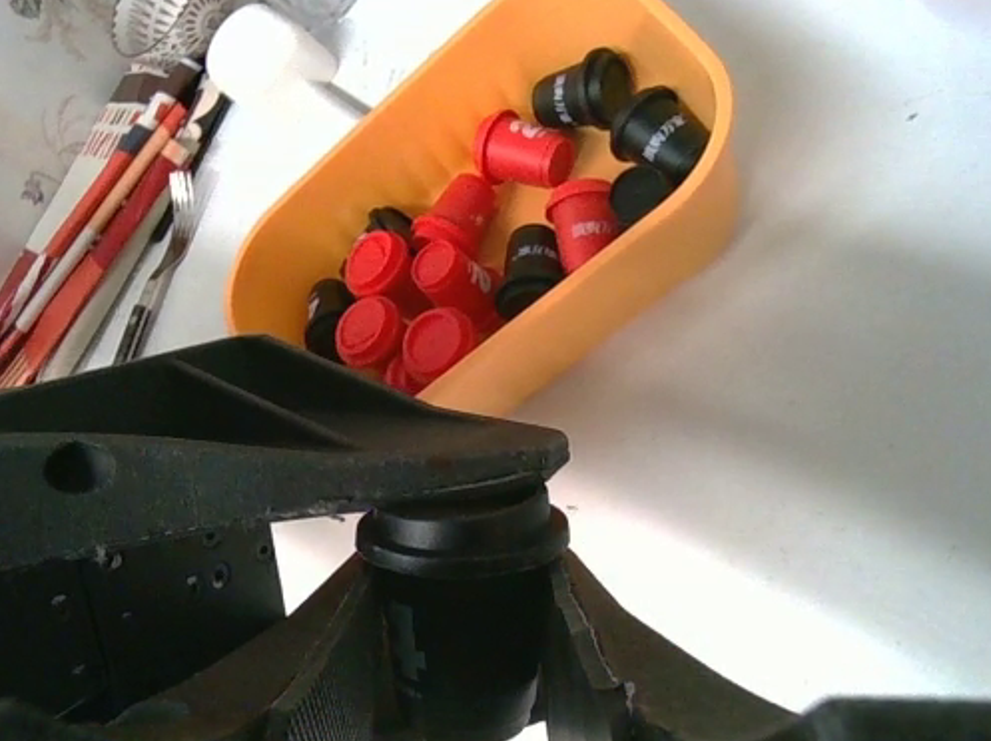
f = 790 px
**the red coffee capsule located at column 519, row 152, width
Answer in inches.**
1.1 inches

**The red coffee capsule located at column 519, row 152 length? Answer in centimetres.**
4.9 centimetres

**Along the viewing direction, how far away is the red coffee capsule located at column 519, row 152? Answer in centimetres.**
37.4 centimetres

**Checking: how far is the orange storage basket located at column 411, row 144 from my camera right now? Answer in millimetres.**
399 millimetres

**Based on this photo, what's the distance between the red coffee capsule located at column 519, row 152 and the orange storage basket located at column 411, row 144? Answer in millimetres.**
60 millimetres

